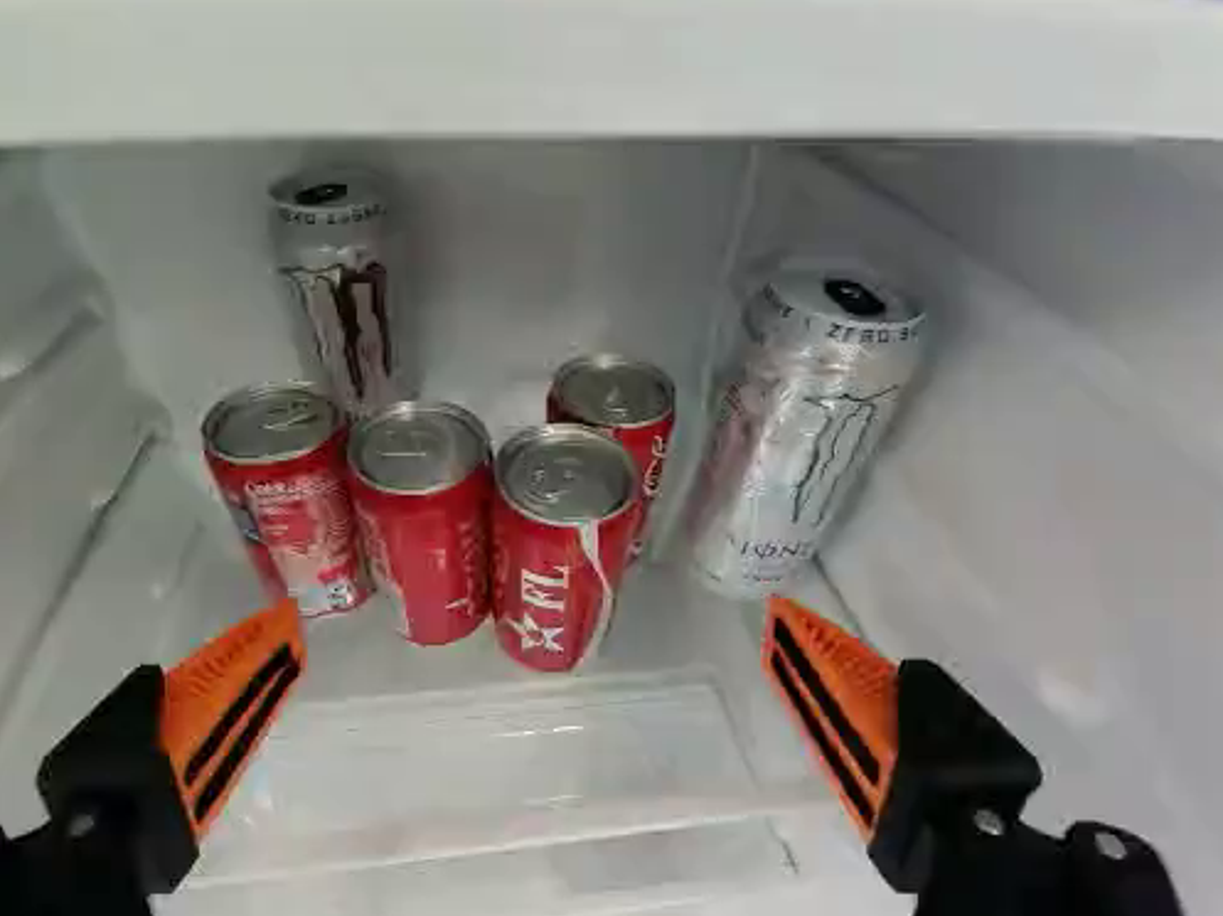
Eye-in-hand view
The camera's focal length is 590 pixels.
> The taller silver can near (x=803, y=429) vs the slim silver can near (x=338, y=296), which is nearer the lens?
the taller silver can
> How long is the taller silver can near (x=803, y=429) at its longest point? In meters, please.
~0.152 m
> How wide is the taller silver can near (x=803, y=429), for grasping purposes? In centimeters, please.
~6.4 cm
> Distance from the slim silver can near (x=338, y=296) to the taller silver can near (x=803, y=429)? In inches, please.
~8.4 in
